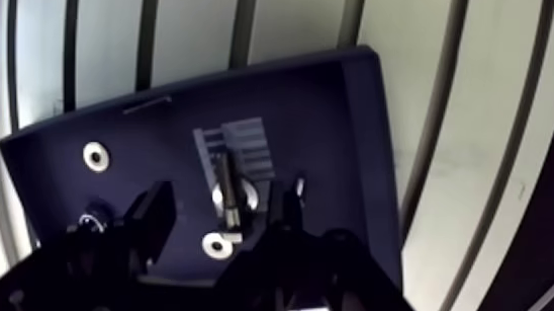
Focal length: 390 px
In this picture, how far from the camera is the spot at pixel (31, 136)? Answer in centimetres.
20
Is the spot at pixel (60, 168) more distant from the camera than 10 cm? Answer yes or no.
yes
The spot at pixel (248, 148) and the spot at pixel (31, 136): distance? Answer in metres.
0.13
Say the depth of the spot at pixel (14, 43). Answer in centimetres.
19
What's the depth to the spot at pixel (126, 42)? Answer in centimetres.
19
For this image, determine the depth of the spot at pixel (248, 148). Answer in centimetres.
19
